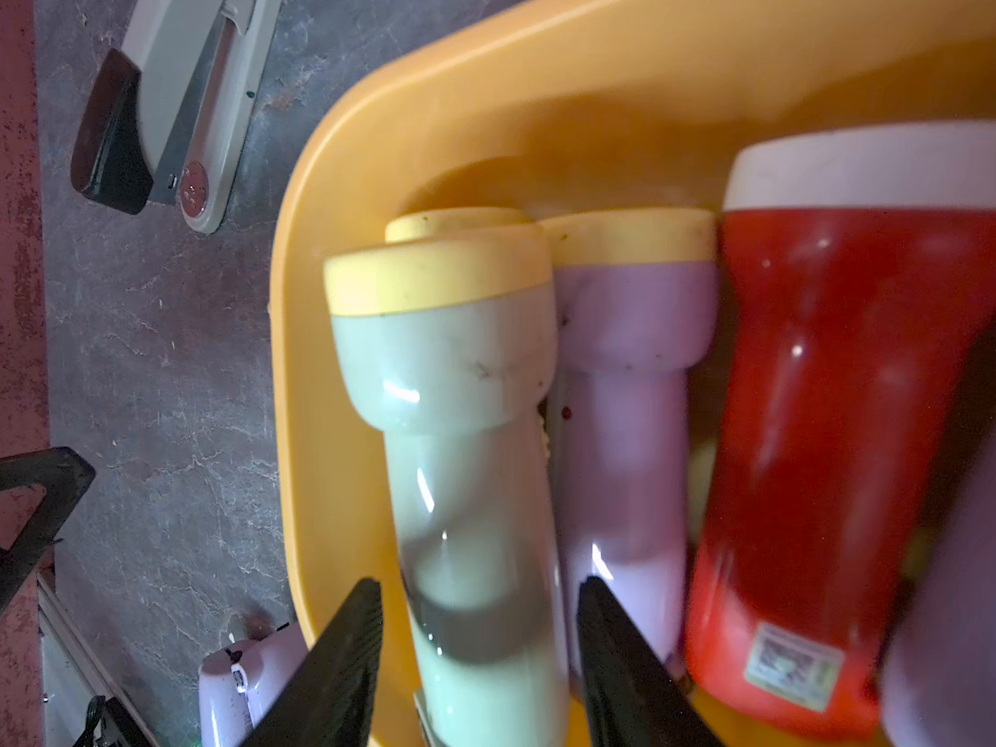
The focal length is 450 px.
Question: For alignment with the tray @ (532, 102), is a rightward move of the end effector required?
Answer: yes

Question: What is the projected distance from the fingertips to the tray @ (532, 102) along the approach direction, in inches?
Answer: Approximately 2.0 in.

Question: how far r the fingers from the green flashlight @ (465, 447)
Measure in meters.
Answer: Around 0.036 m to the green flashlight @ (465, 447).

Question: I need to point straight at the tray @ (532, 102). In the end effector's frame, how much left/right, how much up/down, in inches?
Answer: Go 0.5 in to the right and 3.5 in up.

